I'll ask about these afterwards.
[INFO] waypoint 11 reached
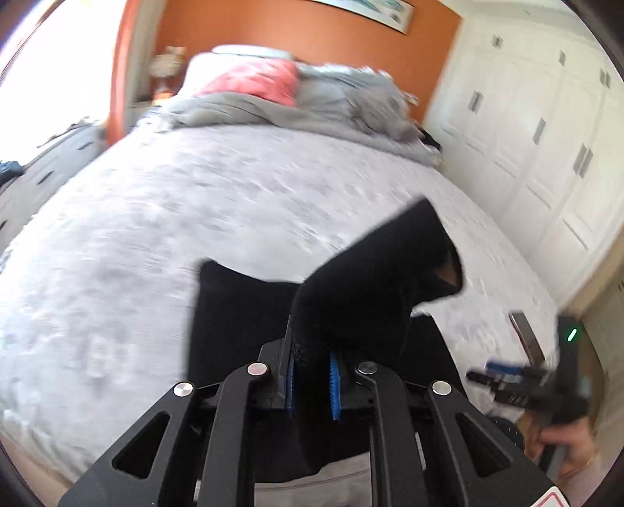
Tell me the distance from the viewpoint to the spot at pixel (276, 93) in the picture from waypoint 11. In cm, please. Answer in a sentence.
It's 105.2 centimeters away.
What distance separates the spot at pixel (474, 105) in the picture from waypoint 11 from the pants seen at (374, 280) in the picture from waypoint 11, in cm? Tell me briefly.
~252.6 centimeters
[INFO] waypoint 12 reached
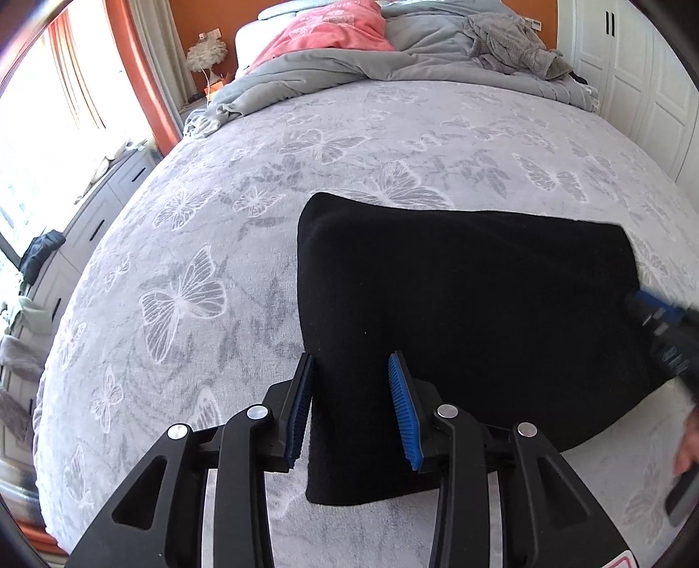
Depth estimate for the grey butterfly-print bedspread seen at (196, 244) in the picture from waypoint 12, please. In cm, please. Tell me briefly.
About 29.5 centimeters.
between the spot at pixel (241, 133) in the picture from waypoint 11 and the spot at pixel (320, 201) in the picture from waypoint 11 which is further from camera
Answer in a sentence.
The spot at pixel (241, 133) in the picture from waypoint 11 sits farther back.
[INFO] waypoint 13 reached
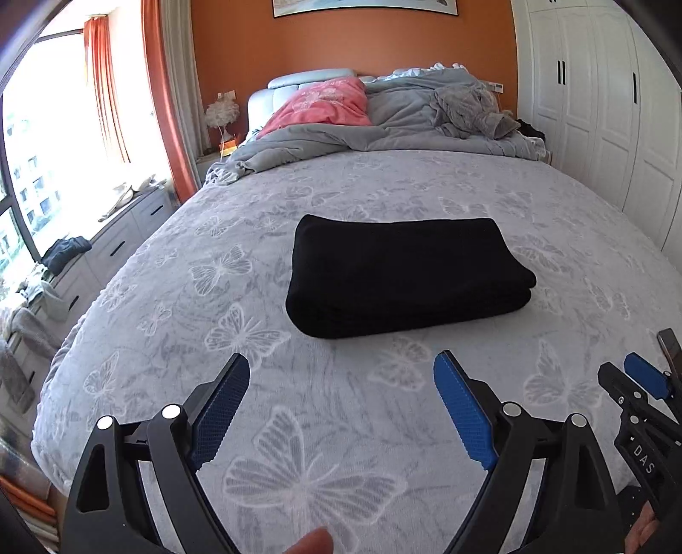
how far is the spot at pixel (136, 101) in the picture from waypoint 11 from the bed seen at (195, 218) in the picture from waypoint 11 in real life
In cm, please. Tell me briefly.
approx 205.1 centimeters
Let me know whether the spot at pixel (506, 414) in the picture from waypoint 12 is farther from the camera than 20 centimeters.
No
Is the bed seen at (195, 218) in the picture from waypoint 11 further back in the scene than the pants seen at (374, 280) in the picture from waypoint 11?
Yes
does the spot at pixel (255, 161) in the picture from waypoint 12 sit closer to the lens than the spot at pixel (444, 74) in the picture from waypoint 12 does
Yes
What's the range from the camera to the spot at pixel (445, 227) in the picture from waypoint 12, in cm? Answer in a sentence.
It's roughly 19.0 centimeters from the lens.
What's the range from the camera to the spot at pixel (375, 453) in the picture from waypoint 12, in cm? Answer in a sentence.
That's 11.0 centimeters.
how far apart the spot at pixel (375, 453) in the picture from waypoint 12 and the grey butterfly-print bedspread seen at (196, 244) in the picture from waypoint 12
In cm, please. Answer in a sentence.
It comes to 30.7 centimeters.
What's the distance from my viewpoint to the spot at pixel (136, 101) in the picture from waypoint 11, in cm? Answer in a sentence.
Its depth is about 129.3 centimeters.
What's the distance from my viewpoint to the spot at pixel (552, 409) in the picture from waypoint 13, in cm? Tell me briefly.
19.2 centimeters, roughly.
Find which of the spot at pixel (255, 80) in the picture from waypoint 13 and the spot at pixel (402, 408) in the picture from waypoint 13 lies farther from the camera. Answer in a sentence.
The spot at pixel (255, 80) in the picture from waypoint 13 is deeper.
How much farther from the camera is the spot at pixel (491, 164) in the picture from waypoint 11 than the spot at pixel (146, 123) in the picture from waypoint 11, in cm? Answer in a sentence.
It's 73.0 centimeters farther away.
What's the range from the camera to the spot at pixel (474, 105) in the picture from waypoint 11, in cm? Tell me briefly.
About 151.3 centimeters.
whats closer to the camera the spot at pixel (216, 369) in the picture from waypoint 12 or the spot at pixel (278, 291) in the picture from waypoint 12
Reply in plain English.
Should be the spot at pixel (216, 369) in the picture from waypoint 12.
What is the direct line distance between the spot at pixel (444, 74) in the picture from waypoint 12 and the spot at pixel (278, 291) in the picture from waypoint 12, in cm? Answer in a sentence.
The distance is about 93.4 centimeters.
